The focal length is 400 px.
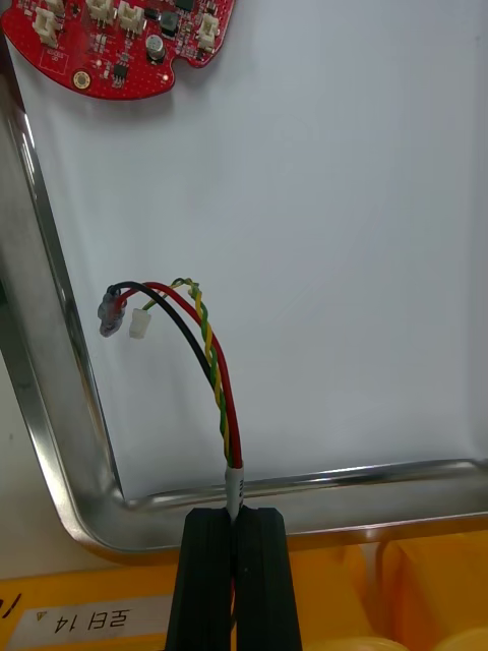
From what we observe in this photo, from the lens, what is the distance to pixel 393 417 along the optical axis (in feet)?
0.691

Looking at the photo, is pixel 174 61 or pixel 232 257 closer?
pixel 174 61

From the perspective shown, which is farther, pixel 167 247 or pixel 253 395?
pixel 253 395

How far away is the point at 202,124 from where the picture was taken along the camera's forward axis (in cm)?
16.7

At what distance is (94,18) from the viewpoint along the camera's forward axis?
0.144 m

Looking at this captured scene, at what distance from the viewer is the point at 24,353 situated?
168 mm

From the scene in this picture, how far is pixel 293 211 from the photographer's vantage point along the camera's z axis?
178 millimetres

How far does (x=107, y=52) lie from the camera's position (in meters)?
0.147

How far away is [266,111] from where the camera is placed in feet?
0.544

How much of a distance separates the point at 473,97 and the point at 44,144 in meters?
0.181

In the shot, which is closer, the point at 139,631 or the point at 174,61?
the point at 174,61

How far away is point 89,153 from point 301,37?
0.098 meters

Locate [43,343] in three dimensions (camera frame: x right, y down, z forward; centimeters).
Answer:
(-8.5, 0.8, 17.6)

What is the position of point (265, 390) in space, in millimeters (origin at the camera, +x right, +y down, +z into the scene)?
(16, 33, 205)

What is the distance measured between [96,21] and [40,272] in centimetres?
9.9

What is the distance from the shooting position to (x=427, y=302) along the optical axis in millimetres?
192

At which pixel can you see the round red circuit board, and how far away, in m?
(123, 47), 0.147 m

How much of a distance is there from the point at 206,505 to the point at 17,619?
0.400 feet
